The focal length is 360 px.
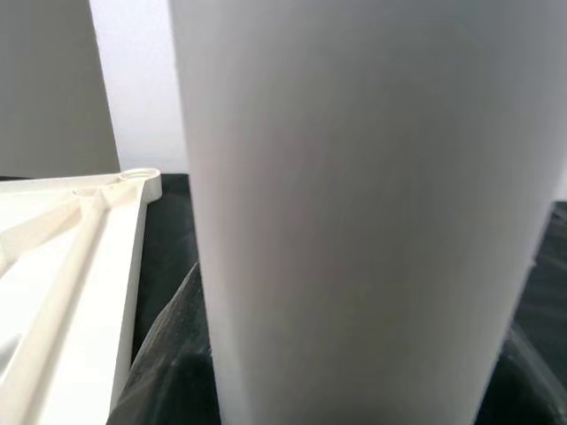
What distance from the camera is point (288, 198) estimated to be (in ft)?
0.155

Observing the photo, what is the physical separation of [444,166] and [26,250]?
0.359 metres

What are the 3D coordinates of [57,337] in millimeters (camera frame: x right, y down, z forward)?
(-133, 77, 210)

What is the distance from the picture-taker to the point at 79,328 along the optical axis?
215 mm

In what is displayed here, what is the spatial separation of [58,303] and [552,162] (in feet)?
0.870

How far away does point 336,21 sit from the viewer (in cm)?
3.9

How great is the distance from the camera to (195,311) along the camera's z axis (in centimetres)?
6.4

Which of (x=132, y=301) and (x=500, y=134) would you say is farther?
(x=132, y=301)

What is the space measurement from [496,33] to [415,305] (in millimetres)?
36

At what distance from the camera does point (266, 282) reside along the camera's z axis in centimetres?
5.3

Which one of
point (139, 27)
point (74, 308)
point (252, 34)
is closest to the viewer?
point (252, 34)

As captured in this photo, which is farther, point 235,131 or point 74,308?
point 74,308

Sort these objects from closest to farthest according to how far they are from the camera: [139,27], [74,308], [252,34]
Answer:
[252,34] → [74,308] → [139,27]

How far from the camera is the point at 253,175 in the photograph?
48 millimetres

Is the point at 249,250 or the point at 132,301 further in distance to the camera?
the point at 132,301

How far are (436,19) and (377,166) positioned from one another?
17mm

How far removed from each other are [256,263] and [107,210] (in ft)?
1.217

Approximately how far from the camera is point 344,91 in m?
0.041

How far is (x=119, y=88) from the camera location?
451 millimetres

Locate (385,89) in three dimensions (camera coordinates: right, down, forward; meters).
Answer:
(0.012, -0.013, 0.041)

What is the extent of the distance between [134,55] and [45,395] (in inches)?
15.25

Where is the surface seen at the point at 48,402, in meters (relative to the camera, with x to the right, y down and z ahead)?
(-0.112, 0.093, 0.170)

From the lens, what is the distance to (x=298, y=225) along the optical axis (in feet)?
0.158
